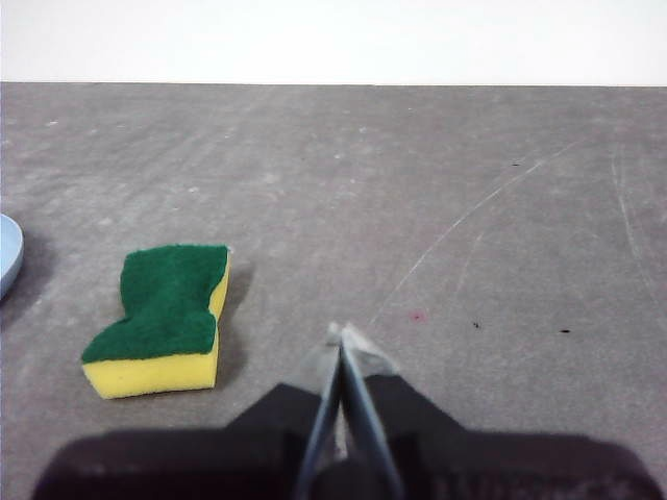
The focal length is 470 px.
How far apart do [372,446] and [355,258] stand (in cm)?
27.6

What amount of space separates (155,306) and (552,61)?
66.7 centimetres

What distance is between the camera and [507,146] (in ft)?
1.736

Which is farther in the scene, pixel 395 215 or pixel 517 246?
pixel 395 215

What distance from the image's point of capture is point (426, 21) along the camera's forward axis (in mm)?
689

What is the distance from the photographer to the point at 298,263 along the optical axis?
0.359 metres

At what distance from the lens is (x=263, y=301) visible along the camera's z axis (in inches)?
12.73

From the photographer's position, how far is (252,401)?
0.256m

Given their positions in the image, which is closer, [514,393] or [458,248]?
[514,393]

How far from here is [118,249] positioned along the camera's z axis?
0.382m

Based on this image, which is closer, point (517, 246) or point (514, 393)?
point (514, 393)

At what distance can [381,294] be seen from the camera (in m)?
0.325

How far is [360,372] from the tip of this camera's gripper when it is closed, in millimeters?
33

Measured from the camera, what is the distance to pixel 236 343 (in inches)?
11.50

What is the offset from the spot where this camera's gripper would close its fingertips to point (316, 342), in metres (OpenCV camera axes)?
(-0.016, 0.032, 0.155)

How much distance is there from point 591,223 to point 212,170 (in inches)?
14.48

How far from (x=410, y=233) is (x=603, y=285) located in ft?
0.471

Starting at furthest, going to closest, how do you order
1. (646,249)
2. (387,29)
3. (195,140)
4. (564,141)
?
(387,29), (195,140), (564,141), (646,249)

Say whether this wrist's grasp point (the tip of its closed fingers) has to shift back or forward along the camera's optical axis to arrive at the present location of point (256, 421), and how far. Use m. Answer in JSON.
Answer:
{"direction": "back", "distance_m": 0.052}

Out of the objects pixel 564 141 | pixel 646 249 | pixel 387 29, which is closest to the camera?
pixel 646 249

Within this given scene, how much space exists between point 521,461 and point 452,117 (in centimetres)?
60.7

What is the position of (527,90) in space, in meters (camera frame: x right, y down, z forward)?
(0.274, -0.234, 0.696)

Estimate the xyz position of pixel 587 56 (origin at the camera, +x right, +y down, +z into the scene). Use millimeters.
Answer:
(354, -277, 680)

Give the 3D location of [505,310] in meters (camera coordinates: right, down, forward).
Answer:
(0.107, 0.041, 0.307)

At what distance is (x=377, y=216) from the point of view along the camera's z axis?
411 millimetres

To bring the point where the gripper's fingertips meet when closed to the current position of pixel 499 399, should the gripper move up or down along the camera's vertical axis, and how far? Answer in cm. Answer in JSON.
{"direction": "down", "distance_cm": 5.5}

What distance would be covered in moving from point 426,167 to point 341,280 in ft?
0.681
